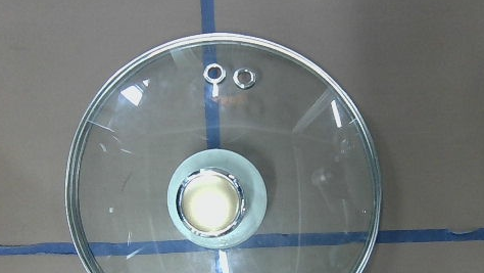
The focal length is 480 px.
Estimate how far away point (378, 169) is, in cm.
35.0
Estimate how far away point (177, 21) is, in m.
0.350
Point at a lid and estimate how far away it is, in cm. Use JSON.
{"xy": [223, 182], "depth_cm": 30.1}
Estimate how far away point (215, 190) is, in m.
0.299
